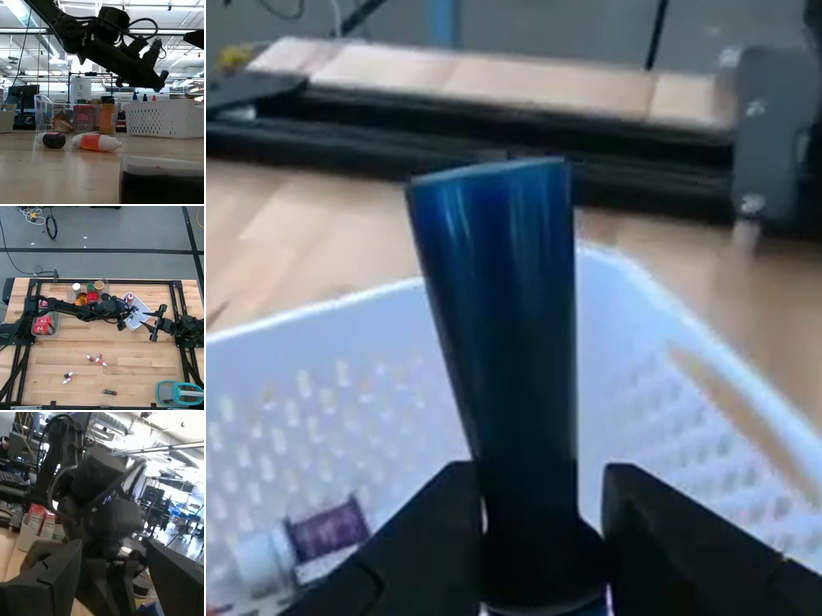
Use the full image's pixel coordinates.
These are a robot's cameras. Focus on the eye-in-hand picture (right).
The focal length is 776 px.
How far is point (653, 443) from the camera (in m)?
0.222
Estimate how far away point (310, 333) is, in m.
0.208
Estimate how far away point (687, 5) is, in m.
2.972
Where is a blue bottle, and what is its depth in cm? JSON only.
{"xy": [505, 363], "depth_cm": 9.0}
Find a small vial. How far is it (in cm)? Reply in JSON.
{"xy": [297, 548], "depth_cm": 23.3}
